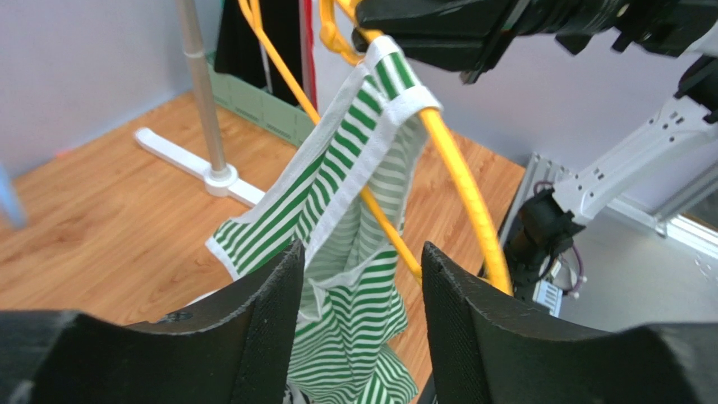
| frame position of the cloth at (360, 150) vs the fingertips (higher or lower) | higher |
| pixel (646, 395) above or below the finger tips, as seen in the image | below |
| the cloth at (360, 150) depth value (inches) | 8 |
